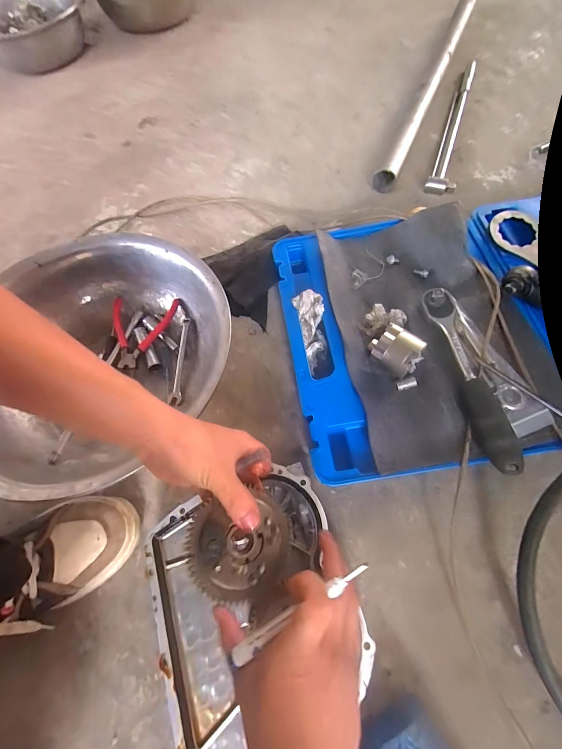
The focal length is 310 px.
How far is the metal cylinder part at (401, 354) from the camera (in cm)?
40.4
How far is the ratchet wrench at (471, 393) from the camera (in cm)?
38.4
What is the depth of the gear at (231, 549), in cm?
28.4
